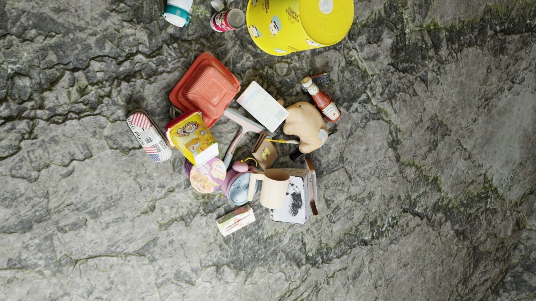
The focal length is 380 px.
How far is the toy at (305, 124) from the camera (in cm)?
129.2
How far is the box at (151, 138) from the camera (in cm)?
106.1
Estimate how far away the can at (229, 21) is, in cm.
106.9
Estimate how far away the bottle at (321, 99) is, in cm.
130.9
